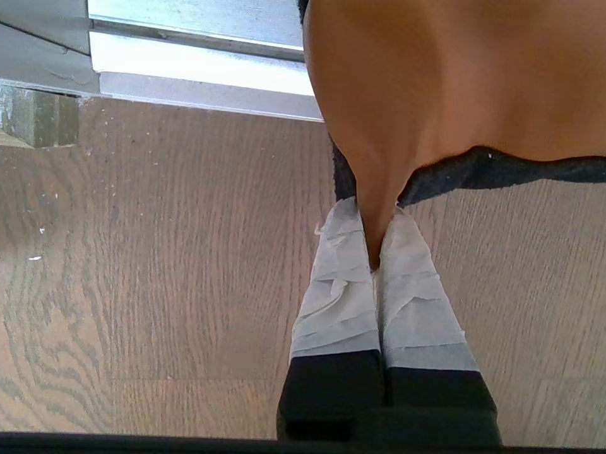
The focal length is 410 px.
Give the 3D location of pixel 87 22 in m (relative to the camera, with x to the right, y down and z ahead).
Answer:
(-0.107, -0.102, 0.211)

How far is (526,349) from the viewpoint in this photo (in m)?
0.376

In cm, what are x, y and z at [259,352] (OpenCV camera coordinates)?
(-3.6, 10.6, 34.6)

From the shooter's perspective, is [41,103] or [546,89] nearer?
[546,89]

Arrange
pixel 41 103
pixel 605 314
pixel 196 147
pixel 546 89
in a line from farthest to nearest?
pixel 605 314, pixel 196 147, pixel 41 103, pixel 546 89

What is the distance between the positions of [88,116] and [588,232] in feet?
1.364

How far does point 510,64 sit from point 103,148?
0.259m

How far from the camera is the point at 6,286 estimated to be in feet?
1.017

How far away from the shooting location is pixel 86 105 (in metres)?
0.283

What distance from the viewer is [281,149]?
0.306m

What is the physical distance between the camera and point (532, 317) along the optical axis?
1.206ft

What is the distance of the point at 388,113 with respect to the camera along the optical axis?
13.6 centimetres

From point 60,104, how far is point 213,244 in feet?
0.437

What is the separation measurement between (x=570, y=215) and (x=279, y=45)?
11.45 inches

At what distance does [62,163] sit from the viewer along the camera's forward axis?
0.959 ft

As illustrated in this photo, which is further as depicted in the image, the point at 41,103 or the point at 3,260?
the point at 3,260

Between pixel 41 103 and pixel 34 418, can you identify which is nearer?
pixel 41 103

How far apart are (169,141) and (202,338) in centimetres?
15.8

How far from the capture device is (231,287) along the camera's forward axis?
1.080 ft

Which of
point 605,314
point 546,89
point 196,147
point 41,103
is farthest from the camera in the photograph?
point 605,314

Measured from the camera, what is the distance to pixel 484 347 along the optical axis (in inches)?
14.57

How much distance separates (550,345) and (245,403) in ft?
0.962

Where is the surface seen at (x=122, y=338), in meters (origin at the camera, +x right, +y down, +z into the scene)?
(-0.143, 0.089, 0.330)
